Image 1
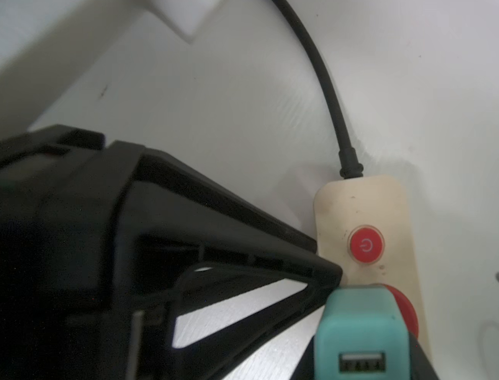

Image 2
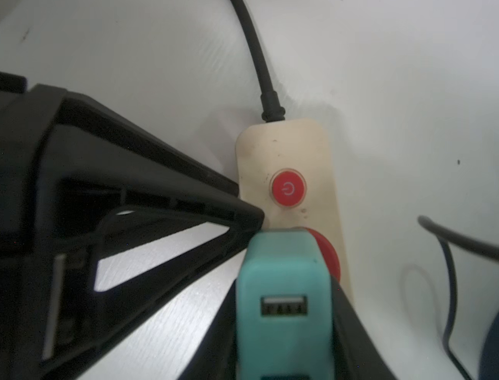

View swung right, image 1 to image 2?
yes

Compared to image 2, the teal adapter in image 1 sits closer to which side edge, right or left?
right

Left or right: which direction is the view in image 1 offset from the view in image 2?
left

